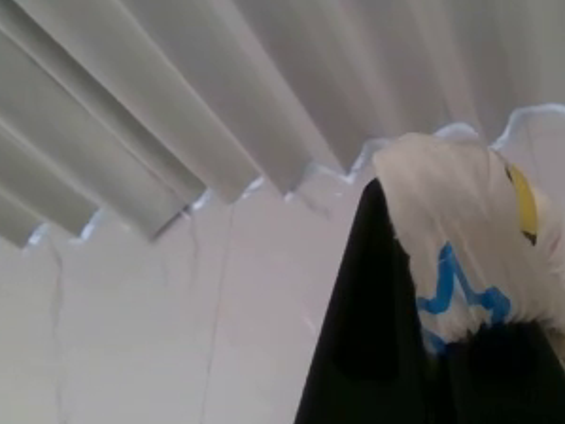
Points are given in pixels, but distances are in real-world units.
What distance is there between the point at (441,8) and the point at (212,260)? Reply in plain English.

About 0.84 m.

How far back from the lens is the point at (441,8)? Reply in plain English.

That's 1.15 m.

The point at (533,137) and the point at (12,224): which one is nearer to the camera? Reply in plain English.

The closer one is the point at (533,137).

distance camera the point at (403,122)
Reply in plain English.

I'd estimate 1.45 m.

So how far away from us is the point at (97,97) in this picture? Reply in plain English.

Roughly 1.41 m.

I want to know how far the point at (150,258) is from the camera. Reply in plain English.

1.69 m or so.

